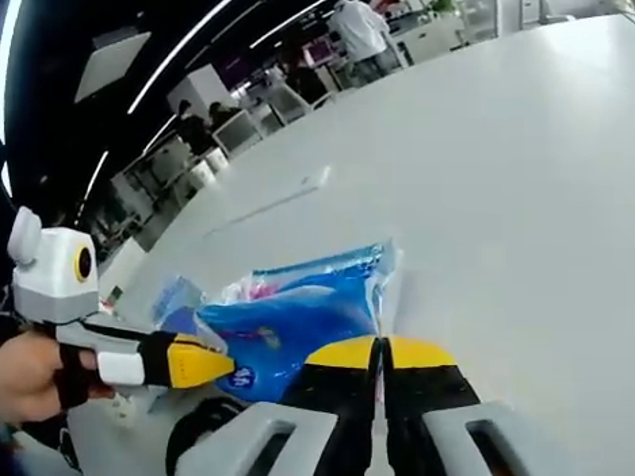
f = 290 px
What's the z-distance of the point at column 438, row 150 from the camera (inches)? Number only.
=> 11.1
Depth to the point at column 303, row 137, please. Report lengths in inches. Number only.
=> 26.9
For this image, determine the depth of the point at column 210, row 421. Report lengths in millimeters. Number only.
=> 182
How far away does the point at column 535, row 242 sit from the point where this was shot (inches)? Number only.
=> 5.4
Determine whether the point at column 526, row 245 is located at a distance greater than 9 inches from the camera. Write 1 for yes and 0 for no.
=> 0
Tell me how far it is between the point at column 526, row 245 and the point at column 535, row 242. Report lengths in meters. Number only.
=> 0.007
